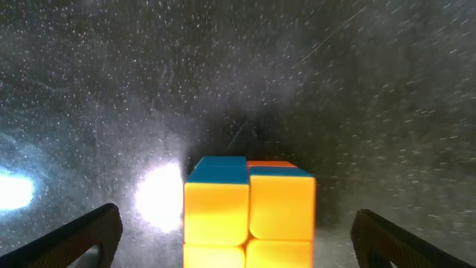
> Which way in the image would the cube seen at x=283, y=185 need to slide to cover the small yellow block seen at x=202, y=256, left or right?
left
> If a cover slid in from the right edge of the image, would the cube seen at x=283, y=185 be hidden before or after the small yellow block seen at x=202, y=256?
before
> If y increases upward from the bottom of the image, is the y of the small yellow block seen at x=202, y=256 minus the y of the cube seen at x=283, y=185 positive or negative?
negative
> A curtain is lowered over the photo from its top edge. Which of the small yellow block seen at x=202, y=256 or the cube seen at x=283, y=185 gets covered first?
the cube
